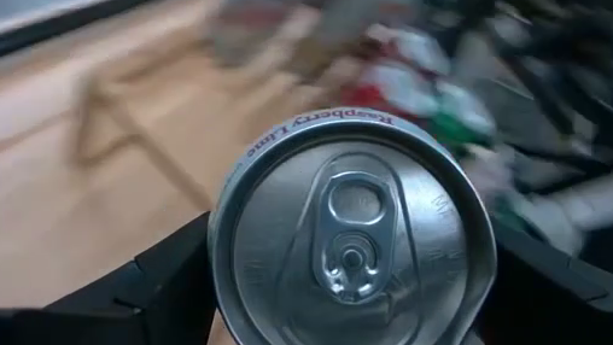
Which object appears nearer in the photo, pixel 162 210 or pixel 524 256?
pixel 524 256

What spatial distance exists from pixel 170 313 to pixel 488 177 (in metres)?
0.71

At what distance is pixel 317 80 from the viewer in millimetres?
428

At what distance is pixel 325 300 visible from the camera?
8.2 cm

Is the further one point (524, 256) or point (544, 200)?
point (544, 200)

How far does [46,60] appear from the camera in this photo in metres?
0.45

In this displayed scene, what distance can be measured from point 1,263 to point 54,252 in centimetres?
4.2

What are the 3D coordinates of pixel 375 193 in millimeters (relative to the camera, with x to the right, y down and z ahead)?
(15, 5, 85)

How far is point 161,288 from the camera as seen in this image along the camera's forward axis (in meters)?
0.07

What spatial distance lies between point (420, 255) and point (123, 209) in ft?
1.39

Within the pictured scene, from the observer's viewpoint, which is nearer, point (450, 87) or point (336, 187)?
point (336, 187)

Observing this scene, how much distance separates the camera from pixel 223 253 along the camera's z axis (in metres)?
0.08

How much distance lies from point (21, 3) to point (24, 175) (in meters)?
1.26

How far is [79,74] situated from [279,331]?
0.49 m

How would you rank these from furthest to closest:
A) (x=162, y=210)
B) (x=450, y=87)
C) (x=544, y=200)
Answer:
(x=544, y=200) > (x=162, y=210) > (x=450, y=87)

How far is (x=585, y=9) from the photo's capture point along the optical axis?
394 millimetres

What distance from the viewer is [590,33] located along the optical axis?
1.309 feet

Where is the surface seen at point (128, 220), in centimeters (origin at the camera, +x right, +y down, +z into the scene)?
(-19.9, 5.3, 43.6)

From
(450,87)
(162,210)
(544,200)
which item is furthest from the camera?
(544,200)

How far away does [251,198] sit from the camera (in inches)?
3.34

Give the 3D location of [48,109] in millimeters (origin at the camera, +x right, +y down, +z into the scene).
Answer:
(-289, -71, 432)

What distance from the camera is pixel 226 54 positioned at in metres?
0.38

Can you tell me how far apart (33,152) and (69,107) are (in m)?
0.07
